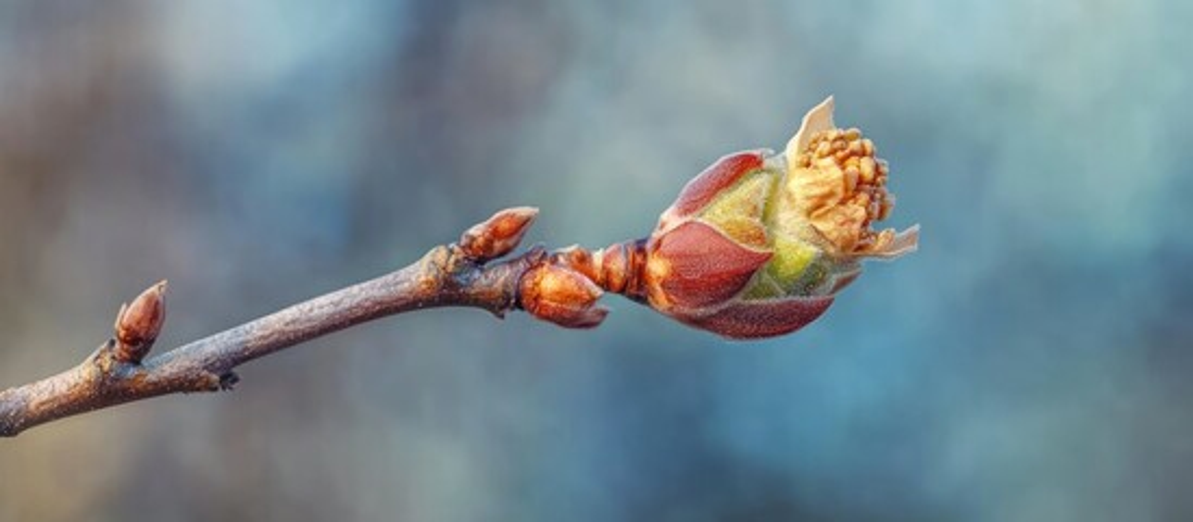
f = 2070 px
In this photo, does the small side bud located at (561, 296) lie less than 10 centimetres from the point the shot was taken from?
No

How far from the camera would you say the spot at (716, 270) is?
Roughly 15.5 centimetres

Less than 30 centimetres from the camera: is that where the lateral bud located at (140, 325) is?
Yes

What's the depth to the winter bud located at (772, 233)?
Roughly 15.7 centimetres

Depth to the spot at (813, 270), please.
Roughly 15.6 centimetres

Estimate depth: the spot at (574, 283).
Roughly 15.7 centimetres

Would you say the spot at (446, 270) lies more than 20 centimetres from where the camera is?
No

